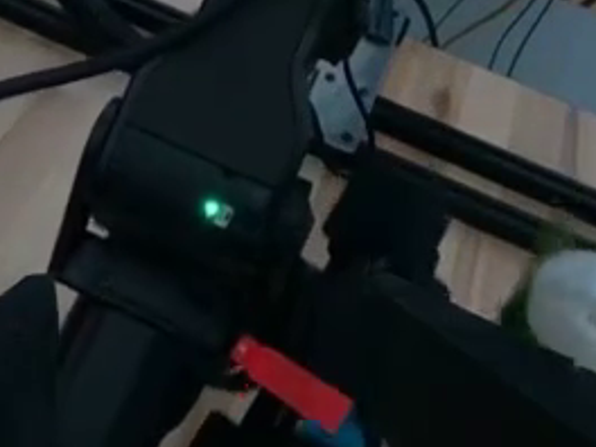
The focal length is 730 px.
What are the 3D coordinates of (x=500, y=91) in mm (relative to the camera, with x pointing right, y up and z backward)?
(178, 121, -711)

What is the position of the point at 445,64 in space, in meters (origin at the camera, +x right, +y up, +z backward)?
(0.131, 0.147, -0.709)

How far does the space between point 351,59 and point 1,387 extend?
588 mm

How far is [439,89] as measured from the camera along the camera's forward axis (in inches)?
27.04

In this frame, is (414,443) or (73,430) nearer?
(414,443)

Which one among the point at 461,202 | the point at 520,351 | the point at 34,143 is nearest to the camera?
the point at 520,351

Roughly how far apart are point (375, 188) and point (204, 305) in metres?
0.16

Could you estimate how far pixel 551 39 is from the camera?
7.305ft

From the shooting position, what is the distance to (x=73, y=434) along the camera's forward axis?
10.14 inches

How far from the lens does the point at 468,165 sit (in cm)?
64.2

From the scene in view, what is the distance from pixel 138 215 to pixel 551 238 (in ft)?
1.46

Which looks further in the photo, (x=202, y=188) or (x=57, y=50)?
(x=57, y=50)

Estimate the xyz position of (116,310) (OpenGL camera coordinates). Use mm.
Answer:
(-65, -31, -258)

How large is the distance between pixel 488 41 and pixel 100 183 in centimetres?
205.6

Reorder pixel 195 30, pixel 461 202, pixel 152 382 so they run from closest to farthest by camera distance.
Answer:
pixel 195 30, pixel 152 382, pixel 461 202

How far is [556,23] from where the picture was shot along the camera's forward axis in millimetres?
2271

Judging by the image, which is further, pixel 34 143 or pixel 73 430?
pixel 34 143

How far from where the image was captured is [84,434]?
258 mm

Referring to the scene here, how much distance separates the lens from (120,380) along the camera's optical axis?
26.1 centimetres

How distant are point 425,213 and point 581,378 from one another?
30.4cm

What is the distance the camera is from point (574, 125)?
2.344ft

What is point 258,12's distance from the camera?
233 mm

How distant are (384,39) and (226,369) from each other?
0.44 metres
